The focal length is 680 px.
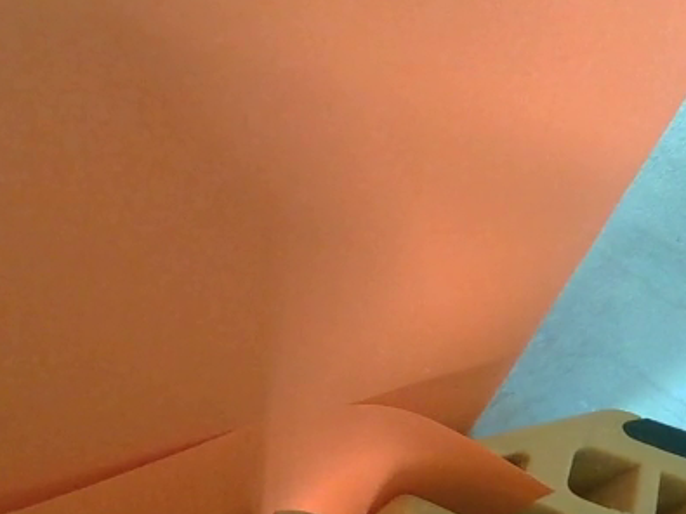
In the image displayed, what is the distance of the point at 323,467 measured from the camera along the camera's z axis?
98 millimetres

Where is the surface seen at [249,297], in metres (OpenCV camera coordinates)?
(-0.010, 0.004, 0.071)

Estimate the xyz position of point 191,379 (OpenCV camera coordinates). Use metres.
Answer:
(-0.016, 0.013, 0.071)

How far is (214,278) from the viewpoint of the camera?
6.6cm

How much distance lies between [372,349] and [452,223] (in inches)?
0.77

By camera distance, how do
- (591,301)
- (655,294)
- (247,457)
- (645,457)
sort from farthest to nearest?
1. (655,294)
2. (591,301)
3. (645,457)
4. (247,457)

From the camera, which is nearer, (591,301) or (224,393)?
(224,393)

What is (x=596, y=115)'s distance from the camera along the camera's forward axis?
0.10 metres

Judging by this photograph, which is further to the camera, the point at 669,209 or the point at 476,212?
the point at 669,209

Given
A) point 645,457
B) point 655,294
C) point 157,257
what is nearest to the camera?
point 157,257

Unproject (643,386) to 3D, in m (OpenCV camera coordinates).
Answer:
(0.082, 0.036, 0.195)

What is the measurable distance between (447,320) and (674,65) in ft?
0.17

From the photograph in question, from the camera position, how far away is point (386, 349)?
0.308 ft

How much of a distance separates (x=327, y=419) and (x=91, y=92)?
0.06m

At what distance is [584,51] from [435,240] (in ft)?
0.10

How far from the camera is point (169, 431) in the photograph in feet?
0.24

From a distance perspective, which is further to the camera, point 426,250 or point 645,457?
point 645,457

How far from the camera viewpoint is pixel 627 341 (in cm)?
16.5

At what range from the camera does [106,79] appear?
49mm

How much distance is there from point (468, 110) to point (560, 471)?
64 mm

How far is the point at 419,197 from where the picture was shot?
8.2 cm

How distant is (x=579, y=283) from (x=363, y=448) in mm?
53

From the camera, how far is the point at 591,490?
120 millimetres
